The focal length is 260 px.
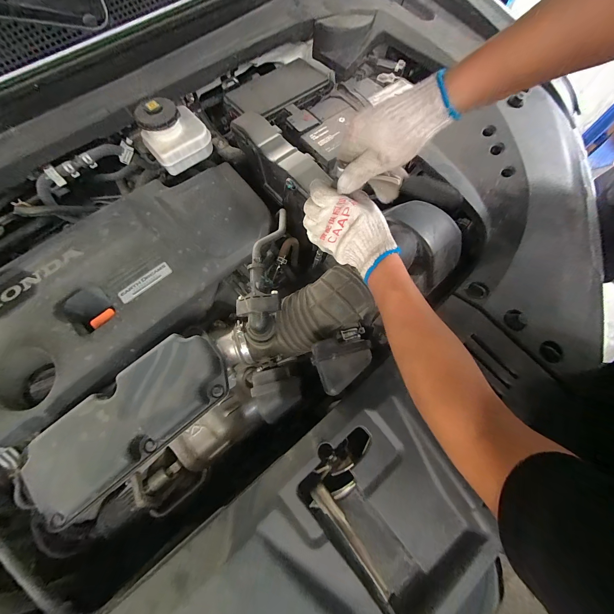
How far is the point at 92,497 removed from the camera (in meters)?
0.348

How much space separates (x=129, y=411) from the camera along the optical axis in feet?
1.197

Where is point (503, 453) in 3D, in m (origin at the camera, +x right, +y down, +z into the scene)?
(0.152, 0.114, 0.201)

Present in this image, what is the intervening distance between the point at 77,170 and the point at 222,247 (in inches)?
12.59

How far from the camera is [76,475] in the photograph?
34.4cm

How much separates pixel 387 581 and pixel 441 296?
1.423 ft

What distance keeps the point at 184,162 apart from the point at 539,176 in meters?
0.636

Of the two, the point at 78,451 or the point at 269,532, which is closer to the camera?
the point at 269,532

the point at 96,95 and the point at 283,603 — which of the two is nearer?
the point at 283,603

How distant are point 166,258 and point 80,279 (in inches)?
5.57

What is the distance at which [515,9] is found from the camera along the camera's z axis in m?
1.301

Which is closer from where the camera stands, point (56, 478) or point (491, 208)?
point (56, 478)

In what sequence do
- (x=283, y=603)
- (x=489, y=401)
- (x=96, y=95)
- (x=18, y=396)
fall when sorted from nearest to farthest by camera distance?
(x=489, y=401), (x=283, y=603), (x=18, y=396), (x=96, y=95)

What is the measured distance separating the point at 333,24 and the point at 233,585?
956mm

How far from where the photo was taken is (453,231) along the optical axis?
43.7 cm

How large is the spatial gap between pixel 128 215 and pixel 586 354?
0.769 m

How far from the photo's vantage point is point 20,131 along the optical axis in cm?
42.8

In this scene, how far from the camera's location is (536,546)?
20.4 cm

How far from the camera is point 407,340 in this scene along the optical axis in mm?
288

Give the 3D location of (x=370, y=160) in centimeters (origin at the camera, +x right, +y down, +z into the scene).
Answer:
(7.1, -16.5, 29.1)

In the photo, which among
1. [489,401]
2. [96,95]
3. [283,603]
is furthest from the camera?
[96,95]

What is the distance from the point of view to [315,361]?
368mm

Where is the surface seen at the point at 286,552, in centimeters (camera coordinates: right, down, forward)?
(-2.4, 29.4, 31.0)
